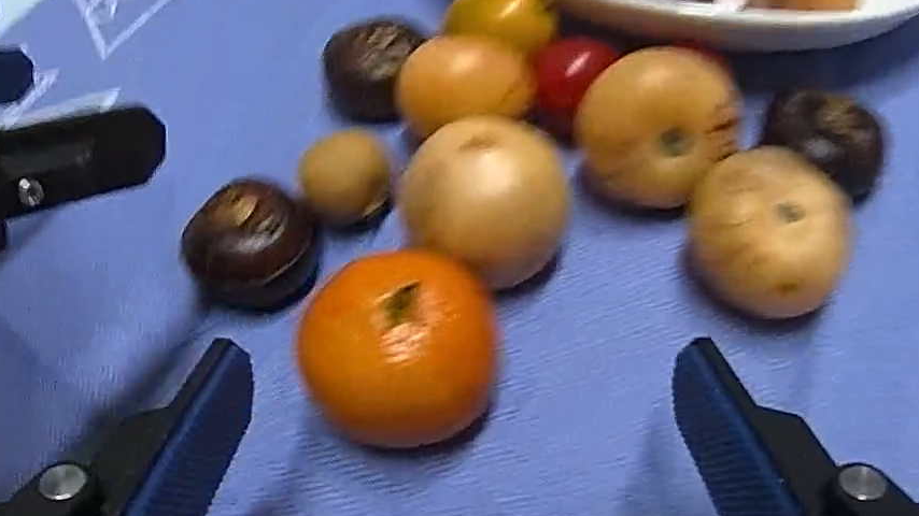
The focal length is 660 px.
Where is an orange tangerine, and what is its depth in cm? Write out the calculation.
Position in the image: (398, 348)
Opposite edges: (297, 362), (496, 337)
Apparent size = sqrt((496 - 297)^2 + (362 - 337)^2) = 201 px
Real size: about 4.3 cm
Depth = focal length * real size / apparent size = 660 * 4.3 / 201 = 14.1 cm
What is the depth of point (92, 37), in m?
0.296
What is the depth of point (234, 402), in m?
0.104
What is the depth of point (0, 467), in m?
0.149
